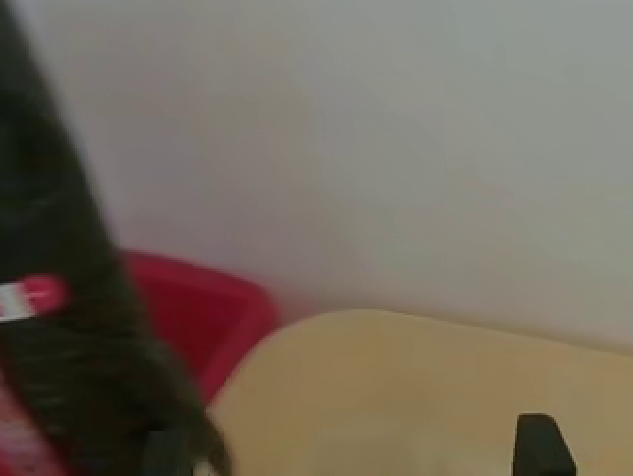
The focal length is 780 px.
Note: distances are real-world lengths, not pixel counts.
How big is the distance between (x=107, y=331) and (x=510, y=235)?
0.171 m

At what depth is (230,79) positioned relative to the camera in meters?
0.321

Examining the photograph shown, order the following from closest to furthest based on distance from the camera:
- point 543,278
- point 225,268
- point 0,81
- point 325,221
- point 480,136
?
point 0,81
point 480,136
point 543,278
point 325,221
point 225,268

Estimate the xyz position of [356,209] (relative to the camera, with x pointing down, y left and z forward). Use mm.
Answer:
(-12, -17, 336)

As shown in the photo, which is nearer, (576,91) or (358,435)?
(576,91)

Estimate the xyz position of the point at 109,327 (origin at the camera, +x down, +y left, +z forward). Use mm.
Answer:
(25, 57, 210)

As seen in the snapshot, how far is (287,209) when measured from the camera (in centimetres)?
35.1

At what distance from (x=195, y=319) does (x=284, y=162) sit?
97 millimetres

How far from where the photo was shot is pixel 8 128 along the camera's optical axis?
176 millimetres

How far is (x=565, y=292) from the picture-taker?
1.041ft

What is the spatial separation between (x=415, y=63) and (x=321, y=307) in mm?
139

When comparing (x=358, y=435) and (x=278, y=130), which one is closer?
(x=278, y=130)

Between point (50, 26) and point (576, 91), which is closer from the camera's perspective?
point (576, 91)

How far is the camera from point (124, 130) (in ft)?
1.180

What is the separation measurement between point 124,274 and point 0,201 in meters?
0.043

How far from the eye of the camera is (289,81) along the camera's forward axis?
0.310 meters

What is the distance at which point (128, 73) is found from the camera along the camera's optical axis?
0.339 metres

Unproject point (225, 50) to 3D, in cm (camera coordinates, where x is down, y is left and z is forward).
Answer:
(-7.5, 3.7, 31.3)

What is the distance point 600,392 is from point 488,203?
0.091m

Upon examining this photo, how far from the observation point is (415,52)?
28.1 centimetres

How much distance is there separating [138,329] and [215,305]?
15.2 cm

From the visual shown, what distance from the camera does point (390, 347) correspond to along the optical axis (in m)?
0.341

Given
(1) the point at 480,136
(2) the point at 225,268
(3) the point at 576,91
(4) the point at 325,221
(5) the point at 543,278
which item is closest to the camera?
(3) the point at 576,91
